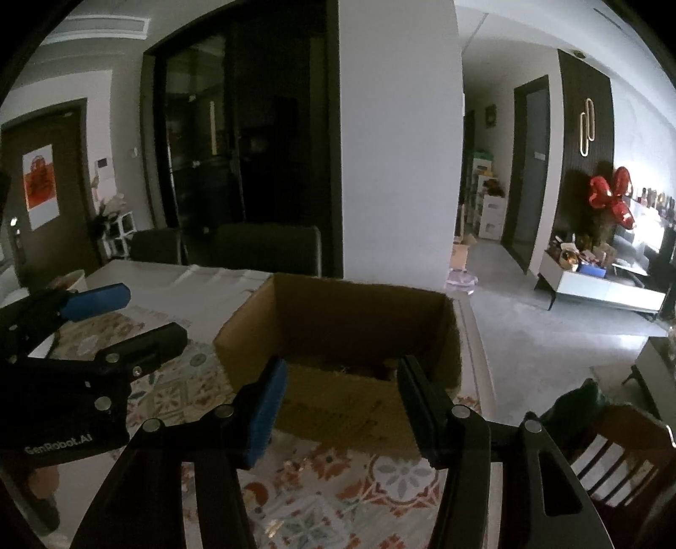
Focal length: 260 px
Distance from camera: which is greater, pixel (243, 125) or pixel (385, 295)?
pixel (243, 125)
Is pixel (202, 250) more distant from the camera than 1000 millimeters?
yes
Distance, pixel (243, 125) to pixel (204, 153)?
about 360 millimeters
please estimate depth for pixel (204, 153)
about 1414 millimeters
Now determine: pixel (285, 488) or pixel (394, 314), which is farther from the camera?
pixel (394, 314)
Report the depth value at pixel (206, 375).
about 379 millimeters
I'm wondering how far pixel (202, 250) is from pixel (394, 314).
about 1928 millimeters
